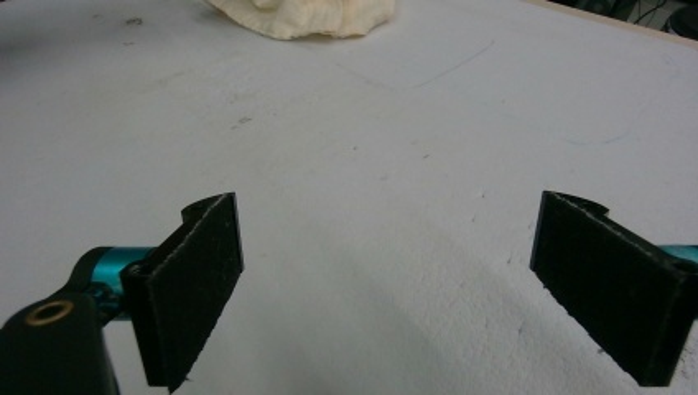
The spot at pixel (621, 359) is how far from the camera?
72 mm
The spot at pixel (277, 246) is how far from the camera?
178 mm
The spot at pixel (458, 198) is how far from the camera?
196 mm
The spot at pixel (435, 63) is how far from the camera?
302 mm
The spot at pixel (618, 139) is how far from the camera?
228 mm
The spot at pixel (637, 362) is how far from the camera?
69 mm
